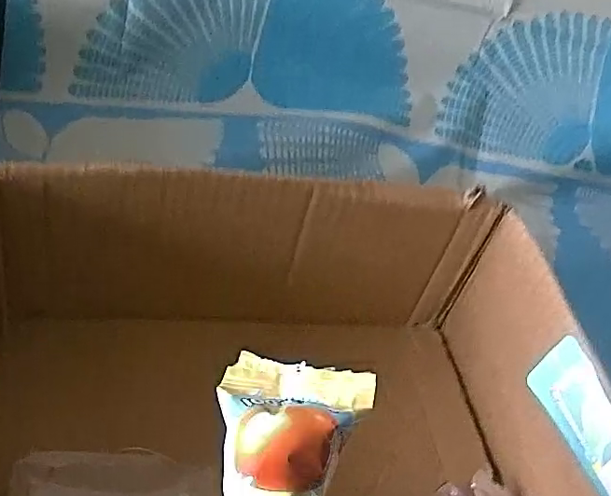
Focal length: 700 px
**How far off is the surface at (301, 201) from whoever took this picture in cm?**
It's 35.9 centimetres away.

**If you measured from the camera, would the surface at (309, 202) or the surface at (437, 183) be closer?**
That would be the surface at (309, 202).

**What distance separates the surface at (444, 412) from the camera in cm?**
The depth is 38.9 centimetres.

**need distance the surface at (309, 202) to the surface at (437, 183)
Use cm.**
24.7 centimetres

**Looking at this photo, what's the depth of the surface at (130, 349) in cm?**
The depth is 37.2 centimetres.

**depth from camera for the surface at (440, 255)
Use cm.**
39.8 centimetres.

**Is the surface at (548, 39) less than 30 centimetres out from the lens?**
No.

